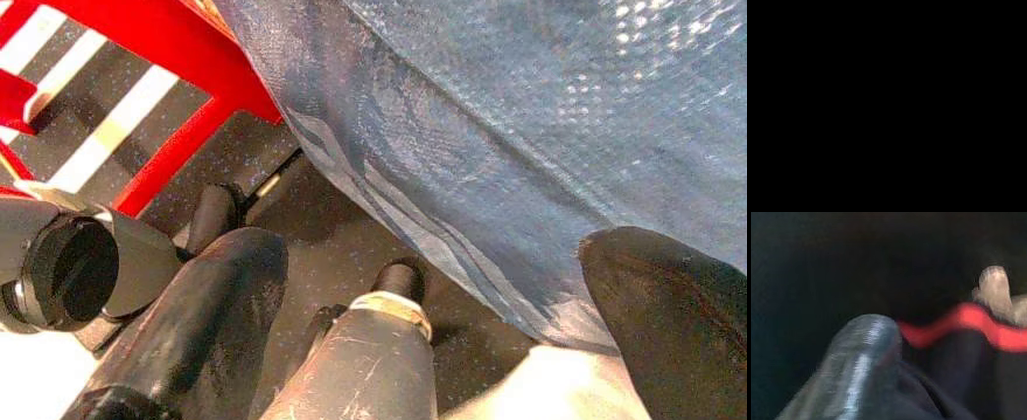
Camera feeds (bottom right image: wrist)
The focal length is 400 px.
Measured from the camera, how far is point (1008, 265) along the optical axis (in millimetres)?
247

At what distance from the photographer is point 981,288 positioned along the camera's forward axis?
0.842 ft

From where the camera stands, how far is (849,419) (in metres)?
0.065

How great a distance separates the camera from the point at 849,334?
0.089m

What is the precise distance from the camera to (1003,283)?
0.821 ft

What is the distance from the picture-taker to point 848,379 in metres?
0.072

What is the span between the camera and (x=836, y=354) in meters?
0.079
